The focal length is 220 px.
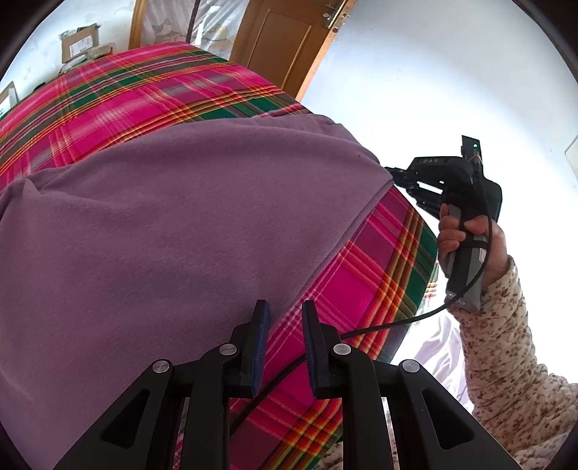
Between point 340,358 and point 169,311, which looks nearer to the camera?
point 340,358

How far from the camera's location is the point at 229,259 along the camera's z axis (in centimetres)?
13.6

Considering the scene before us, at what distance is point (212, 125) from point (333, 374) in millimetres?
194

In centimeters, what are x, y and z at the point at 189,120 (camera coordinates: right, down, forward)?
(-10.8, -14.0, 19.9)

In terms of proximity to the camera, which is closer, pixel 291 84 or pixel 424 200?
pixel 424 200

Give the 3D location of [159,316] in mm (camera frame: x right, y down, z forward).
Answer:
(-71, 37, 104)

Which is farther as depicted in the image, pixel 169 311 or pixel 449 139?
pixel 449 139

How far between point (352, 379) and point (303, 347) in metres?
0.078

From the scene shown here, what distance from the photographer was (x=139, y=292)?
0.104 m

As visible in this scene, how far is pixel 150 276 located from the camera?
110mm

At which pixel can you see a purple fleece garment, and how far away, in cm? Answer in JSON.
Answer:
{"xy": [173, 224], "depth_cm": 13.0}

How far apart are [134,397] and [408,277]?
0.235m

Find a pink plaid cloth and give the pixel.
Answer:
(119, 98)

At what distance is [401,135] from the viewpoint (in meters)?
0.926

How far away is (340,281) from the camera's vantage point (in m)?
0.172

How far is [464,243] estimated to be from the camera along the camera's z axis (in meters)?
0.186

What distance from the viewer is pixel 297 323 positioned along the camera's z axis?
14.3 centimetres

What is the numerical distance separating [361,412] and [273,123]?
0.806 feet

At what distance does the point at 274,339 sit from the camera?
13.3 centimetres
